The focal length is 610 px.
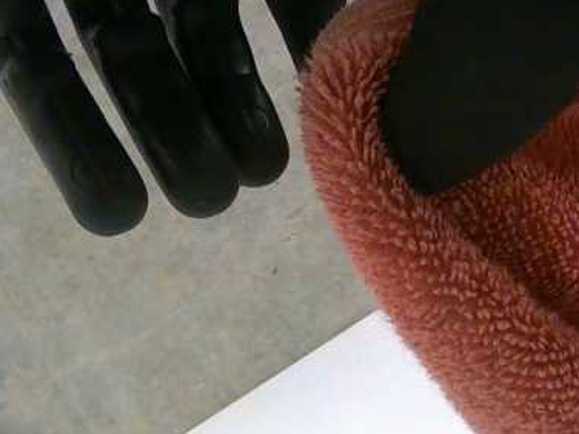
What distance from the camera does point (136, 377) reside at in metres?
0.65

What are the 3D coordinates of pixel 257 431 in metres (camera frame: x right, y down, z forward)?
(-0.030, 0.200, 0.560)

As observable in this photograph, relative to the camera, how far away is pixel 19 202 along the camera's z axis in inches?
24.54

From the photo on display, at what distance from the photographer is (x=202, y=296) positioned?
660 millimetres

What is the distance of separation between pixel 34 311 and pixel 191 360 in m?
0.18

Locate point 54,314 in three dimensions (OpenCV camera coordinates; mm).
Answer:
(-252, 105, 637)

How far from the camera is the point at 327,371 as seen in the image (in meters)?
0.60

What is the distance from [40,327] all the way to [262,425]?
26.2cm

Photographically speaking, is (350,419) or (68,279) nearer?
(350,419)

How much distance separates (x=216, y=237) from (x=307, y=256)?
0.10 metres

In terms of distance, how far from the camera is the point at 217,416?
65.8 centimetres

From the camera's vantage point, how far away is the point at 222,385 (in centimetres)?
67.0

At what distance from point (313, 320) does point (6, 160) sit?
14.61 inches

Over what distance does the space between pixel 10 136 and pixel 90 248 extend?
0.14 meters

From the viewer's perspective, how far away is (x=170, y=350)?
2.159 ft

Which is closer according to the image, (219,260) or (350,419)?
(350,419)

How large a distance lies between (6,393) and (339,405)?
1.202 ft

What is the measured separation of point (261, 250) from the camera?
66.6 cm

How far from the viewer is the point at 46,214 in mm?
628

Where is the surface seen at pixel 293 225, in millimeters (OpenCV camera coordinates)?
(4, 10, 669)
